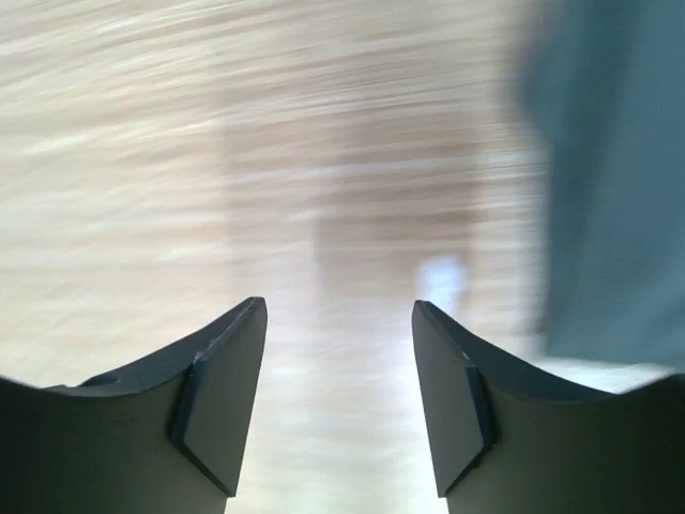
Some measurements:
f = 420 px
How far do I shift left or right to line up with the grey cloth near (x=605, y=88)?
(A) 9.5 cm to the right (B) 9.5 cm to the left
=> (A)
From the tips of the fingers, how far forward along the approach axis is the grey cloth?
(A) 3.3 cm (B) 10.4 cm (C) 5.9 cm
=> (C)
